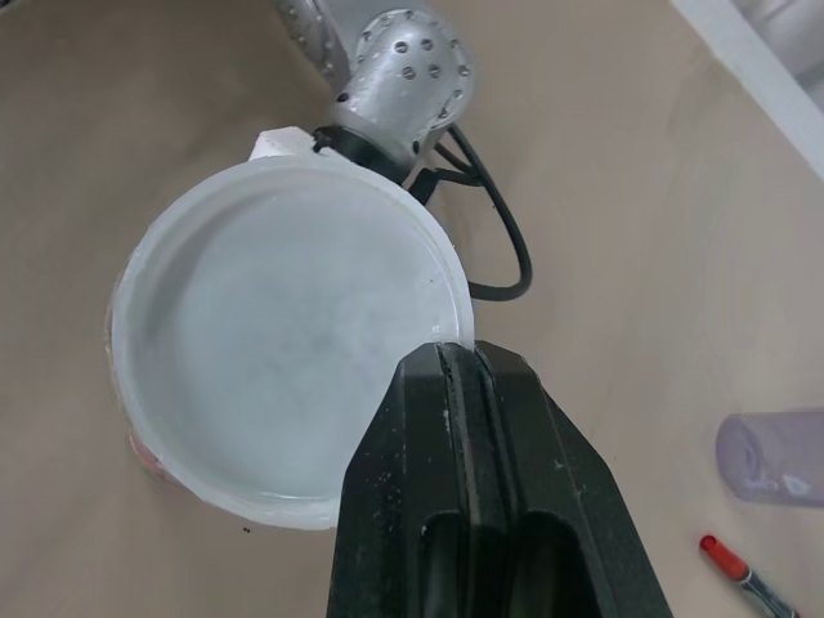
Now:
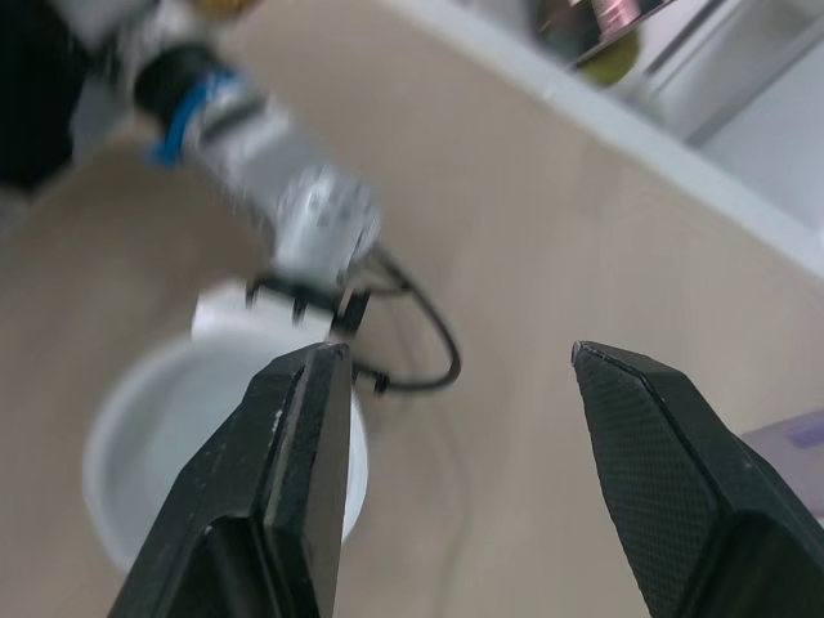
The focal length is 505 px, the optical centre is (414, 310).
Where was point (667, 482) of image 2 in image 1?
on the gripper
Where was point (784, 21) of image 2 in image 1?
out of view
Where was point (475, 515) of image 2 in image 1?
hidden
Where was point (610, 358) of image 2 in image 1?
on the gripper
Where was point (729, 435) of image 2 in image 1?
on the gripper
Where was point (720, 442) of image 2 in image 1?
on the gripper
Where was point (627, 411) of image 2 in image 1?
on the gripper
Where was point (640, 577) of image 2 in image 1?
on the gripper
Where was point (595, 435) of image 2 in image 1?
on the gripper
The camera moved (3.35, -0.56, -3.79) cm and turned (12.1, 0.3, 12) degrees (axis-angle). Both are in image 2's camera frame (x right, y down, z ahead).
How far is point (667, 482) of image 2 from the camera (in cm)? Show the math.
Match in image 1: it moves with the camera, so can't triangulate
Depth ~ 6.8 cm
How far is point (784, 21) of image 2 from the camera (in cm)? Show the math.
Match in image 1: out of view, so can't triangulate
Depth ~ 89.8 cm
